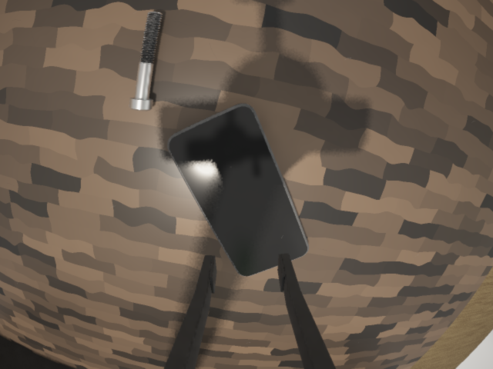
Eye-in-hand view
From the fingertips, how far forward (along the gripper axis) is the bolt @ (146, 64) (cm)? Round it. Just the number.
8

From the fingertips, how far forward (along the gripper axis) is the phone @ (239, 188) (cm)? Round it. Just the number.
8

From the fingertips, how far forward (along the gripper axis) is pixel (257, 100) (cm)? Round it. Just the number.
9

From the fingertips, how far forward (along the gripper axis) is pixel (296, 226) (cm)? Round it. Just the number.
8

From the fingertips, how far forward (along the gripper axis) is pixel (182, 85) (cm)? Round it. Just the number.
9

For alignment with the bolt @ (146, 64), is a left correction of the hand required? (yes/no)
Yes.

